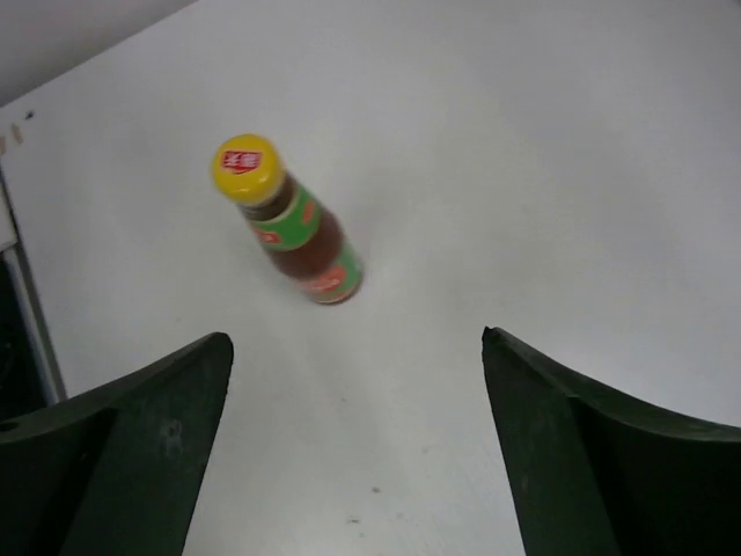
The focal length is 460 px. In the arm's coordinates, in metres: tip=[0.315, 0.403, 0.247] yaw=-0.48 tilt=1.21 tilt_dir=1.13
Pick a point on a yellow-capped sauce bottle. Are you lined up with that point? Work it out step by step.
Yellow-capped sauce bottle: pixel (299, 234)
Where the gripper would land if it went straight down: (401, 399)
Error right in the picture ≈ -0.046 m
Error up in the picture ≈ 0.079 m
Picture right, in the arm's axes = (cos(yaw), sin(yaw)) = (cos(-0.48), sin(-0.48)) = (0.887, -0.462)
Picture up, in the arm's axes = (-sin(yaw), cos(yaw)) = (0.462, 0.887)
Move = error right * picture right + error up * picture up = -0.046 * (0.887, -0.462) + 0.079 * (0.462, 0.887) = (-0.004, 0.091) m
New position = tip + move = (0.315, 0.403) + (-0.004, 0.091) = (0.311, 0.494) m
Length of the move = sqrt((-0.004)^2 + 0.091^2) = 0.091 m
Lined up (within 0.02 m)? 0.091 >= 0.02, so no
